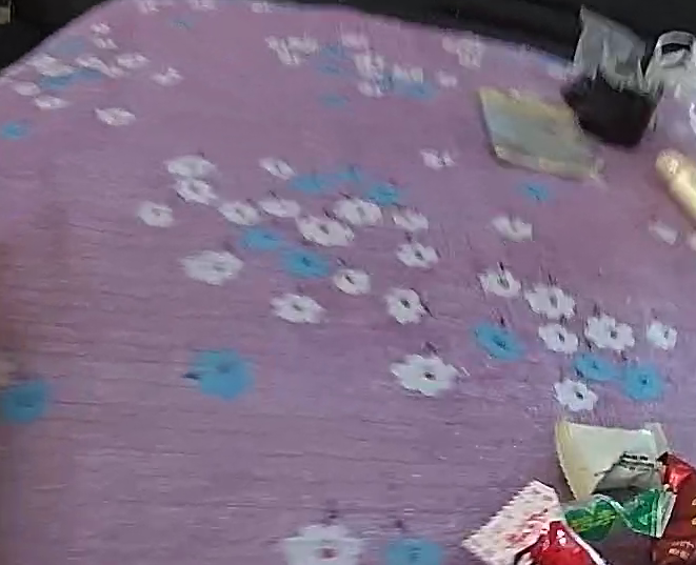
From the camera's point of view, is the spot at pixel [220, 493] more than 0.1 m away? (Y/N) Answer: Y.
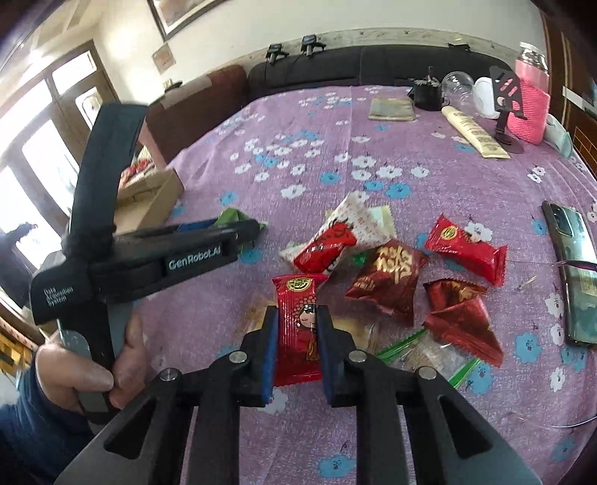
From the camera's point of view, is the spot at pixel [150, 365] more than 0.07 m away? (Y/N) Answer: Y.
